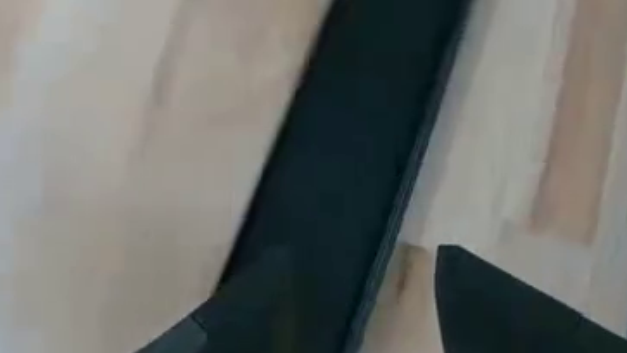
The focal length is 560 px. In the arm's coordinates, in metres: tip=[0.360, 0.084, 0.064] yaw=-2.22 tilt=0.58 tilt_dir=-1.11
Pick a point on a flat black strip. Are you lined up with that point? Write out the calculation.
Flat black strip: at (360, 170)
Spot straight below the gripper: (293, 270)
Error right in the image ≈ 0.023 m
Error up in the image ≈ 0.033 m
Image right, in the arm's axes = (cos(yaw), sin(yaw)) = (cos(-2.22), sin(-2.22)) = (-0.605, -0.797)
Image up, in the arm's axes = (-sin(yaw), cos(yaw)) = (0.797, -0.605)
Move = error right × image right + error up × image up = 0.023 × (-0.605, -0.797) + 0.033 × (0.797, -0.605) = (0.012, -0.038) m
Goal = tip + move = (0.360, 0.084) + (0.012, -0.038) = (0.372, 0.046) m
Distance to move = √(0.012² + (-0.038)²) = 0.040 m
Lined up (within 0.02 m)? 0.040 ≥ 0.02, so no
